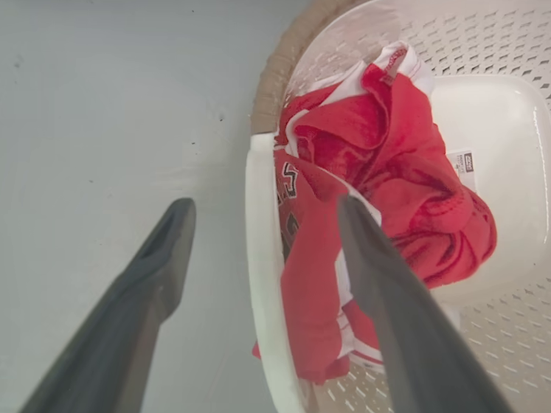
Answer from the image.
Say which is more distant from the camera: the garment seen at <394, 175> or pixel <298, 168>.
The garment seen at <394, 175>.
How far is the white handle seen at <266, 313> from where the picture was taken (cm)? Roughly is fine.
15 cm.
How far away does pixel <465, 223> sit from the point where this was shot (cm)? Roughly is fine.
20 cm.
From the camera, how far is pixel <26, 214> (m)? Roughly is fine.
0.29 m.
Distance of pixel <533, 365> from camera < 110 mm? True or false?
False.
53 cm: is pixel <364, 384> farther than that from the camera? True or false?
False.
